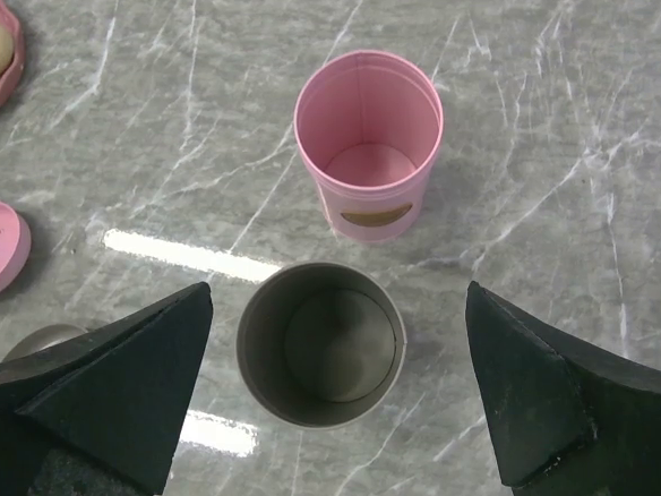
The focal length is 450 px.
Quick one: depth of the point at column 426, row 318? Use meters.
Depth: 0.422 m.
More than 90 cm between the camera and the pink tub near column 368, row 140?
No.
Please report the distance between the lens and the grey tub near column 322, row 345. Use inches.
16.5 in.
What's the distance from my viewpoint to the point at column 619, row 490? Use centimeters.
Estimated at 6.5 cm.
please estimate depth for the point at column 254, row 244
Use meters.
Somewhere near 0.455 m.
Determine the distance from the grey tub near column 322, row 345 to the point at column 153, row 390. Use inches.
Looks like 12.4 in.
